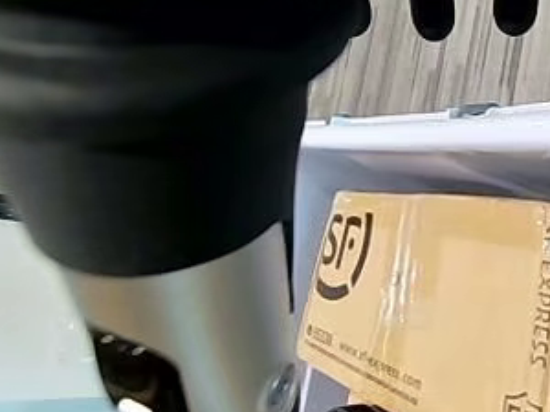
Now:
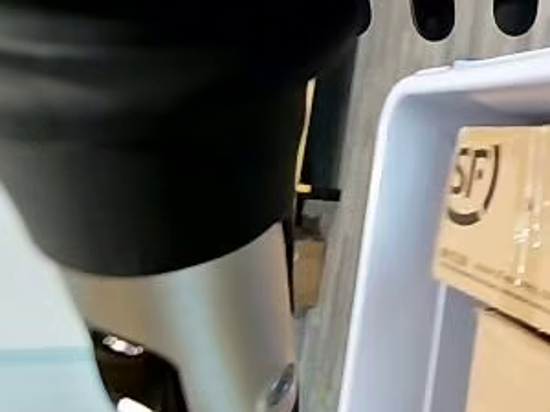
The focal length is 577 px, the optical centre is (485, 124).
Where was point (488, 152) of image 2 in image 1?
[360, 220]
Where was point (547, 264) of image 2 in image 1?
[409, 345]
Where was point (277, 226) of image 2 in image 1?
on the gripper
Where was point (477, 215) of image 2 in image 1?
[345, 288]
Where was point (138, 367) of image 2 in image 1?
on the gripper
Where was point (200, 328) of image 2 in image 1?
on the gripper
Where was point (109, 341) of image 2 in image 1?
on the gripper
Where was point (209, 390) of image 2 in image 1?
on the gripper
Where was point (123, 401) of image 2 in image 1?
on the gripper
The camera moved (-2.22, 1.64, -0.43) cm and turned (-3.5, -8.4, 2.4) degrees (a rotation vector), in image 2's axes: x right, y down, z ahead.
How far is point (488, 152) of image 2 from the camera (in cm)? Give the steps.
Same point in image 1: (360, 220)
Lens distortion: small
Without the rotation = (360, 220) rotated by (3.5, 8.4, -2.4) degrees = (450, 186)
Shift in x = 450 − 488 = -38 px
Pixels from centre = 450 − 485 = -35 px
Depth = (focal length × move right − pixels from centre × move ahead) / shift = (577 × (-2.22) − (-35) × (-0.43)) / (-38) = (-1280.94 − 15.05) / (-38) = -1295.99 / (-38) = 34.1 cm
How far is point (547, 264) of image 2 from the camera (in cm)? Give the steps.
Same point in image 1: (409, 345)
Lens distortion: small
Without the rotation = (409, 345) rotated by (3.5, 8.4, -2.4) degrees = (503, 305)
Shift in x = 503 − 547 = -44 px
Pixels from centre = 503 − 485 = 18 px
Depth = (focal length × move right − pixels from centre × move ahead) / shift = (577 × (-2.22) − 18 × (-0.43)) / (-44) = (-1280.94 − (-7.74)) / (-44) = -1273.2 / (-44) = 28.9 cm
